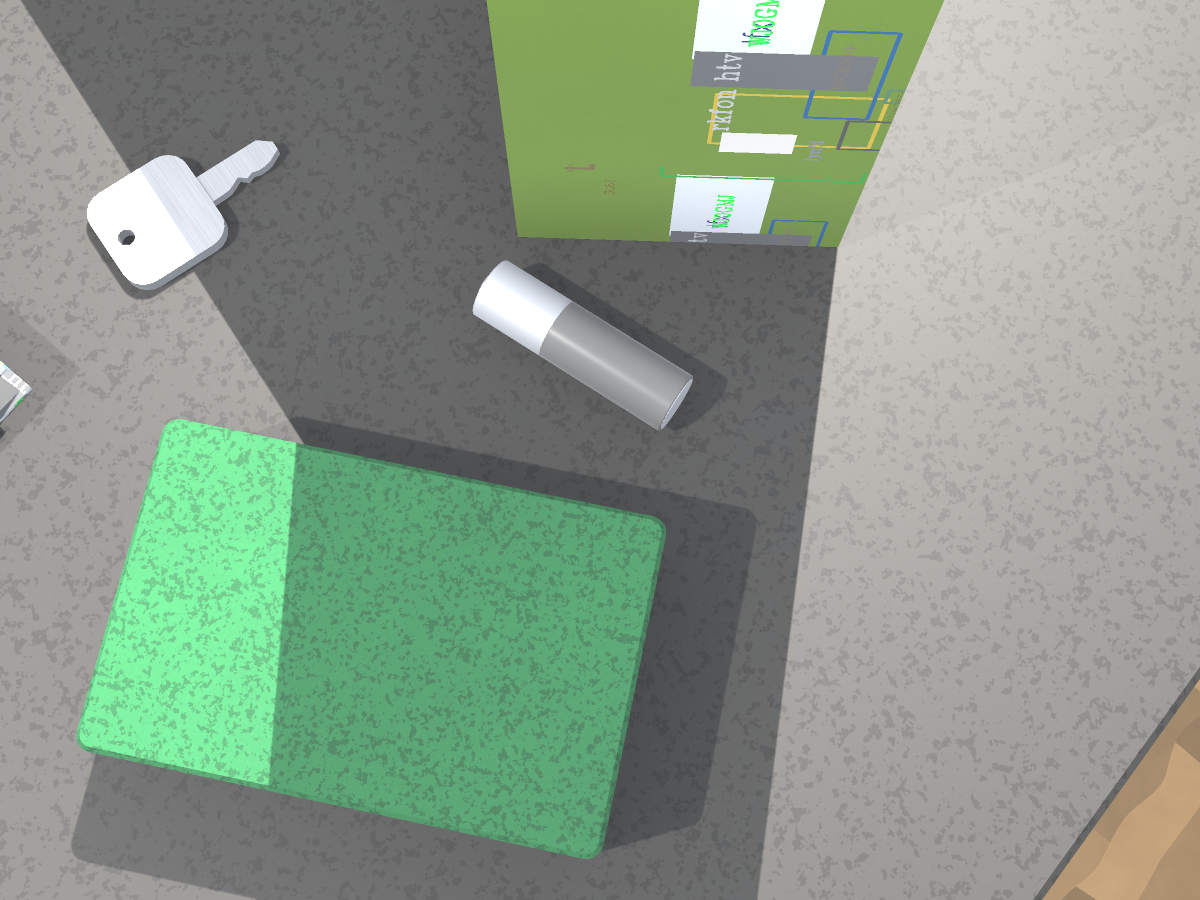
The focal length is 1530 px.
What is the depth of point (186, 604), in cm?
30.5
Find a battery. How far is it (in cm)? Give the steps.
Position in the image: (582, 344)
Edges: (483, 283), (679, 405)
Span in the image = √((679 − 483)² + (405 − 283)²) = 231 px
Actual span ≈ 5.1 cm
Depth = focal length × actual span / span in the image = 1530 × 5.1 / 231 = 33.8 cm
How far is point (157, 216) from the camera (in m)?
0.35
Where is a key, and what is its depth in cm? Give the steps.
Position in the image: (171, 213)
Edges: (109, 252), (275, 147)
Span in the image = √((275 − 109)² + (252 − 147)²) = 196 px
Actual span ≈ 4.5 cm
Depth = focal length × actual span / span in the image = 1530 × 4.5 / 196 = 35.1 cm
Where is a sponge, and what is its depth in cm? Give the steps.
Position in the image: (377, 638)
Edges: (118, 584), (634, 690)
Span in the image = √((634 − 118)² + (690 − 584)²) = 527 px
Actual span ≈ 10.5 cm
Depth = focal length × actual span / span in the image = 1530 × 10.5 / 527 = 30.5 cm
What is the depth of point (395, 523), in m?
0.31
